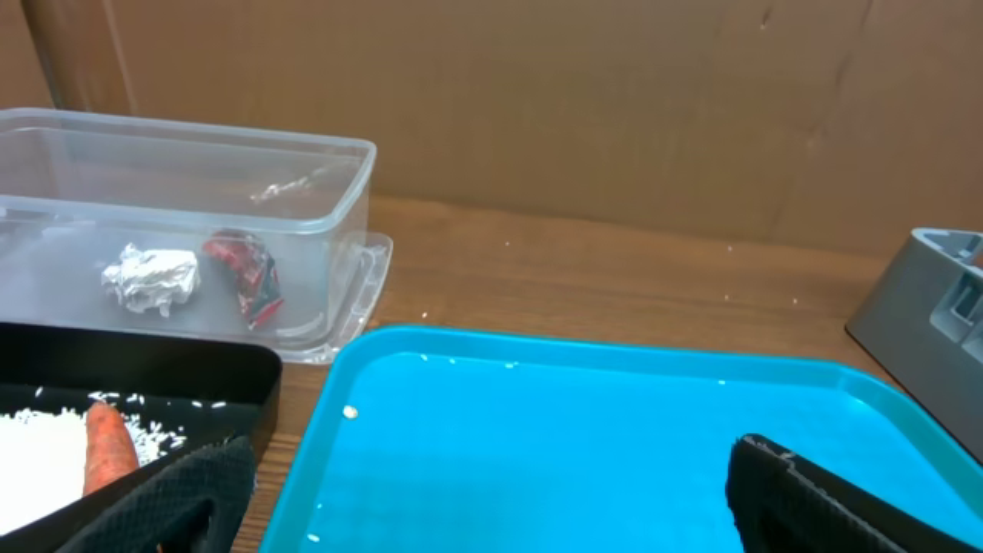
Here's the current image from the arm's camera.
### Which way is the carrot seen at (111,452) from the fingertips, left or right, and how far? Report lengths in inches. Format: JSON Count left as positive.
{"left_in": 7.3}

